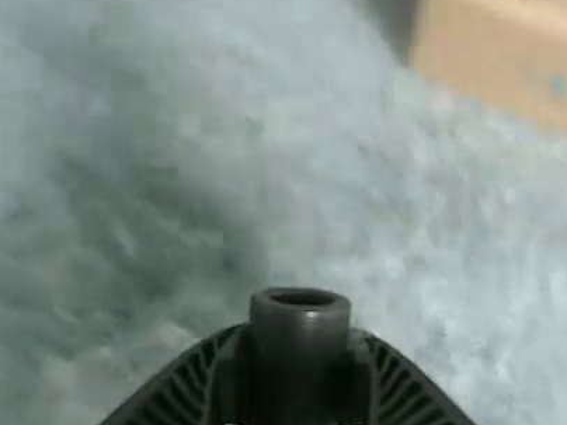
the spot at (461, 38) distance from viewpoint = 182 mm
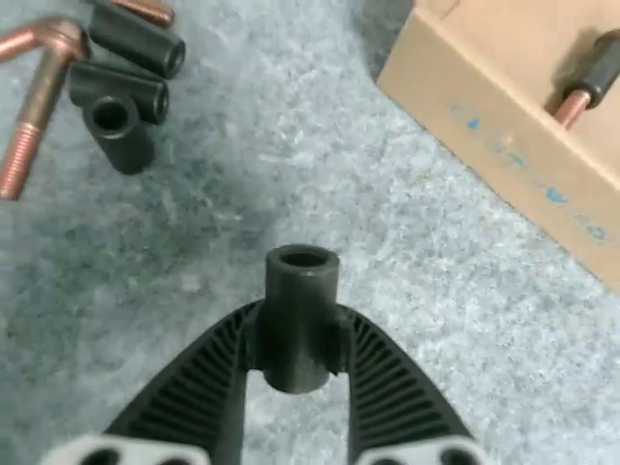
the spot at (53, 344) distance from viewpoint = 160 mm
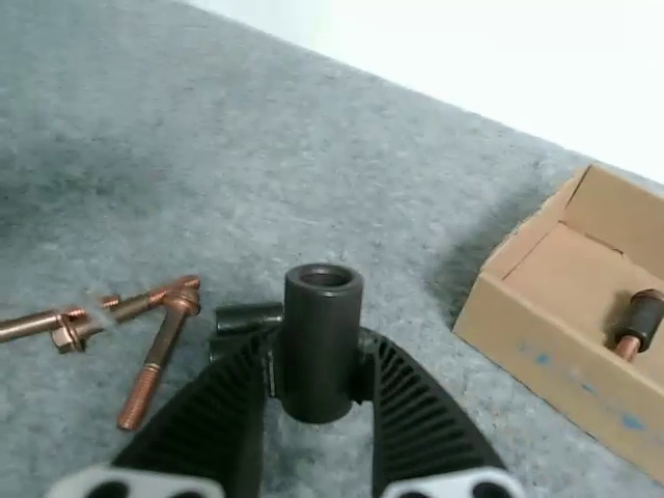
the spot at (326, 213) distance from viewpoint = 327 mm
